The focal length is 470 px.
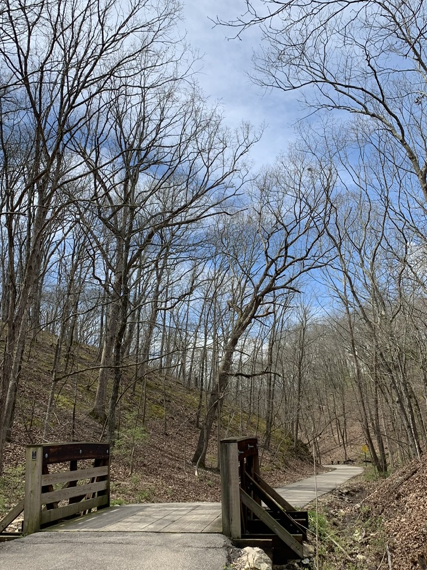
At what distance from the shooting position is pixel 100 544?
5.13m

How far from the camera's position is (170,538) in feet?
17.4

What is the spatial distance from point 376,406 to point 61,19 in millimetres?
17062

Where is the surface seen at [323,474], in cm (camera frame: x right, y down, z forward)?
(569, 982, 2367)

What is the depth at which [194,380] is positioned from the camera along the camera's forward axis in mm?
37611

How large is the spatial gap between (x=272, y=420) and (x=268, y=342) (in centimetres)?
562

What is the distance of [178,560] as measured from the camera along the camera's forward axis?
4.55 meters

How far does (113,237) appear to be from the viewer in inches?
545

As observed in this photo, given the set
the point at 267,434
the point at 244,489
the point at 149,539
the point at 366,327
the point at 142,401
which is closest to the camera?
the point at 149,539

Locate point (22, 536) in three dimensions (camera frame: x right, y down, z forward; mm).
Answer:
(-2281, 3005, 5410)

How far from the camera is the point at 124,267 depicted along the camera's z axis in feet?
39.5

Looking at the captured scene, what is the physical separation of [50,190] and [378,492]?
10997 mm

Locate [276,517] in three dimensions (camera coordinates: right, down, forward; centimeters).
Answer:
(97, 358, 700)

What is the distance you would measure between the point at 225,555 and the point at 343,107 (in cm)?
1085

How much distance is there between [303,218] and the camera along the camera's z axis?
18274mm

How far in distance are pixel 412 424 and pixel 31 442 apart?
37.4 feet

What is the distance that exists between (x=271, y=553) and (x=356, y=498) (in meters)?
10.2

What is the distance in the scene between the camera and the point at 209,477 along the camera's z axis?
52.6 feet

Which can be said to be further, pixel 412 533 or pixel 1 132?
pixel 1 132

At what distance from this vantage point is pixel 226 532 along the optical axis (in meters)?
5.34

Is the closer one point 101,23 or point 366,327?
point 101,23

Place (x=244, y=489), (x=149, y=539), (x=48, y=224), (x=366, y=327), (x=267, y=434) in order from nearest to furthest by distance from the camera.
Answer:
(x=149, y=539) → (x=244, y=489) → (x=48, y=224) → (x=366, y=327) → (x=267, y=434)

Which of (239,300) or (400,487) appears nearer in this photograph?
(400,487)
